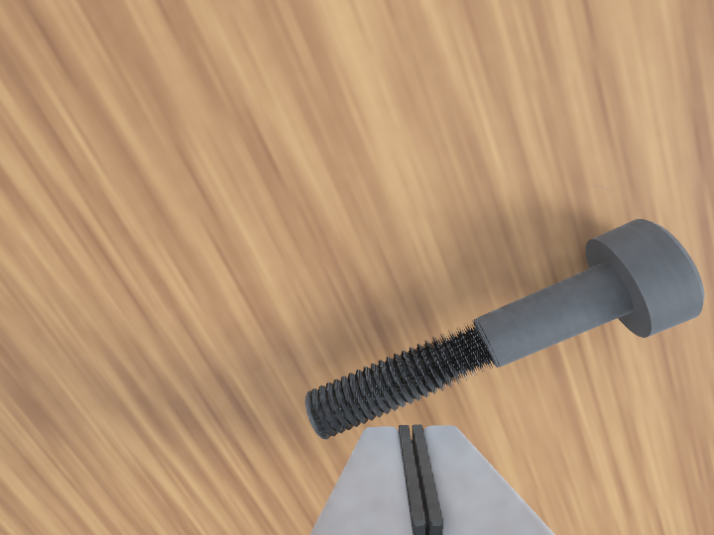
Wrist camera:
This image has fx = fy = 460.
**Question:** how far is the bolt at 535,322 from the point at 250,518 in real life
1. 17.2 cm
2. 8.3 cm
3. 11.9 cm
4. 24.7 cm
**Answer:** 2

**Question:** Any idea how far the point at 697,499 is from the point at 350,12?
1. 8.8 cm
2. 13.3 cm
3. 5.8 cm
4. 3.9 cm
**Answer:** 2

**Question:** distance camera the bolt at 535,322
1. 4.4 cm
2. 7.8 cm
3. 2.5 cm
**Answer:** 2

